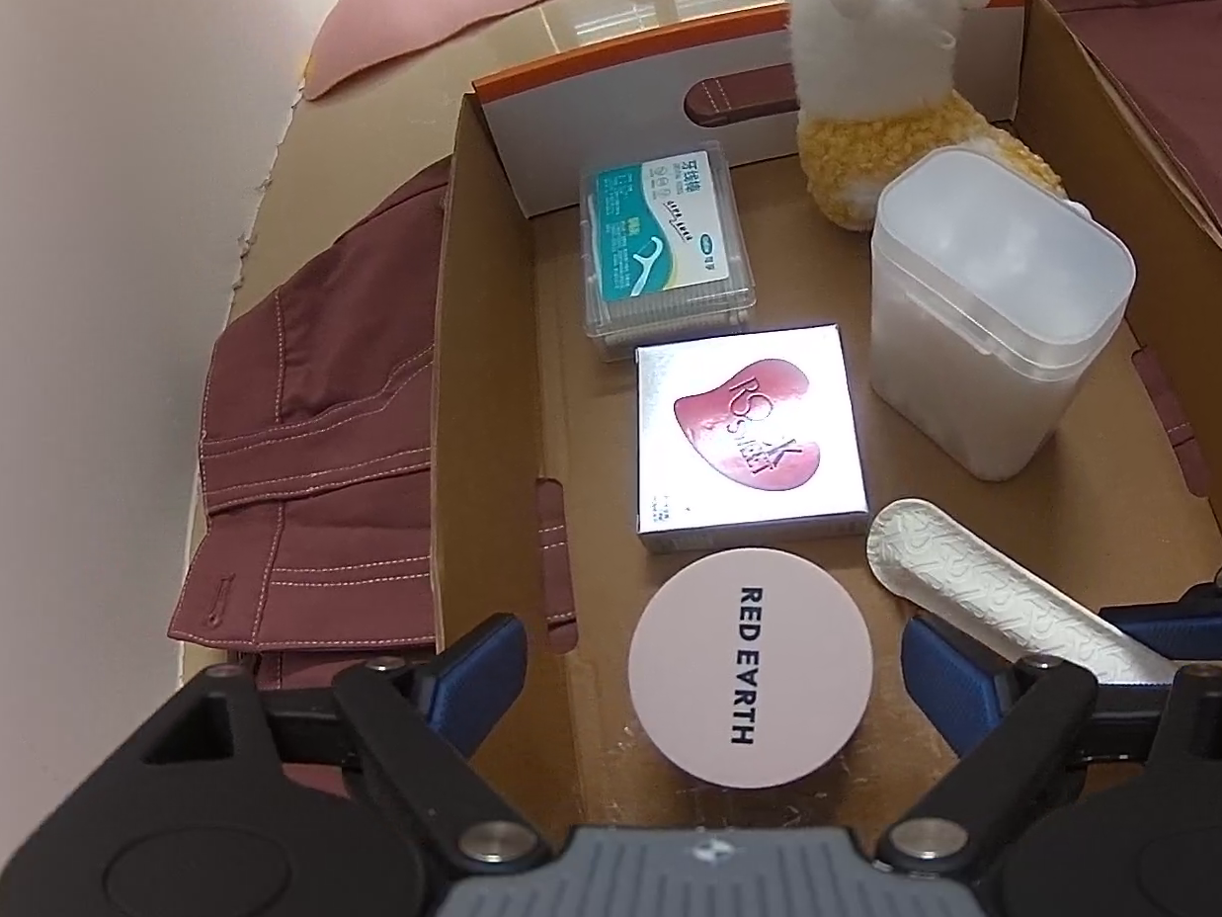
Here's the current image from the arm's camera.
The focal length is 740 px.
Q1. In this photo, which way must the silver box at pixel (750, 440) travel vertically to reach the round pink jar at pixel (750, 667): up or down?
A1. down

Q2. In the robot's view, is the round pink jar at pixel (750, 667) narrower than 14 centimeters? True or false?
A2. true

